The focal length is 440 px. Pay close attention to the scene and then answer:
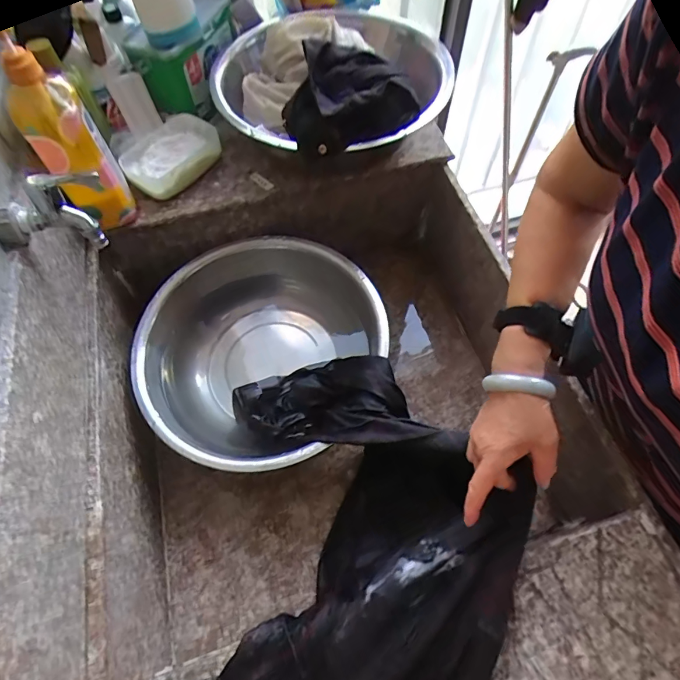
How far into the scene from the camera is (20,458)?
14.82 inches

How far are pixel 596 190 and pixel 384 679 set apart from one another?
1.729ft

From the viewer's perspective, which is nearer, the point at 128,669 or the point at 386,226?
the point at 128,669

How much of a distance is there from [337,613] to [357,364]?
310mm

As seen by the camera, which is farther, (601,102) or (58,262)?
(58,262)

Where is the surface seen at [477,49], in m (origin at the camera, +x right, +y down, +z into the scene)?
(0.362, -0.765, 1.160)

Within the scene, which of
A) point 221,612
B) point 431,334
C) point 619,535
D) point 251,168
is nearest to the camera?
point 619,535

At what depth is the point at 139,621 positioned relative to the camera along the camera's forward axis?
19.96 inches

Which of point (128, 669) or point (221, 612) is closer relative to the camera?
point (128, 669)

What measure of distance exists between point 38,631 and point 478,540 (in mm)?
409

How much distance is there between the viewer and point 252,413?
0.64 m

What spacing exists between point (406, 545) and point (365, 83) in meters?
0.58

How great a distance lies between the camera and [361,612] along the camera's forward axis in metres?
0.46

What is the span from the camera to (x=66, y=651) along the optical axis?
37.0 cm

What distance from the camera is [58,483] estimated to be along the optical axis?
1.389 ft

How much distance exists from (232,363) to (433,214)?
46.5 cm

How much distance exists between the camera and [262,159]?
0.73m

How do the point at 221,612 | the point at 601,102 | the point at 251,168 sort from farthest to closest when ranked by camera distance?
the point at 251,168
the point at 221,612
the point at 601,102

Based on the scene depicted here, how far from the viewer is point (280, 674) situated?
18.09 inches

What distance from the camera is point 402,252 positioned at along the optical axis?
854mm

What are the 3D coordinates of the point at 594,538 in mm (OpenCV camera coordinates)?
(270, 211, 456)

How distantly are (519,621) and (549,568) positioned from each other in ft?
0.20

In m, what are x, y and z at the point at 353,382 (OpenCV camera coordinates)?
(0.020, 0.060, 0.612)
